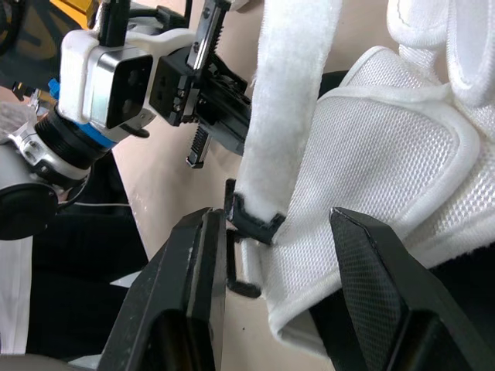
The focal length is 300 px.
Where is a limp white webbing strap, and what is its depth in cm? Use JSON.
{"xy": [298, 28], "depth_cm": 9.1}
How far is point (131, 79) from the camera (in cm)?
17.8
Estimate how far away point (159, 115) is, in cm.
20.7
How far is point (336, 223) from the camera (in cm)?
10.5
